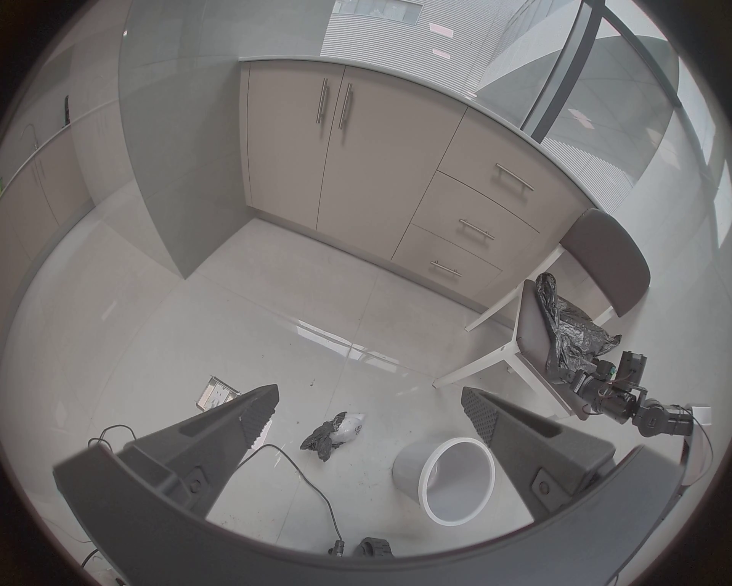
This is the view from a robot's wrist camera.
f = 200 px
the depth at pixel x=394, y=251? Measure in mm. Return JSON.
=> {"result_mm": 851}
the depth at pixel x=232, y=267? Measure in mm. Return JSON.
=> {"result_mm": 780}
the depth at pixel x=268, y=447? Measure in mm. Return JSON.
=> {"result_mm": 458}
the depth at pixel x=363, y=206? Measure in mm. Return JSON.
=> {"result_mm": 730}
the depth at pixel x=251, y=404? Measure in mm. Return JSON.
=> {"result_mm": 68}
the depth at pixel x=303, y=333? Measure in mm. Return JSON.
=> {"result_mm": 709}
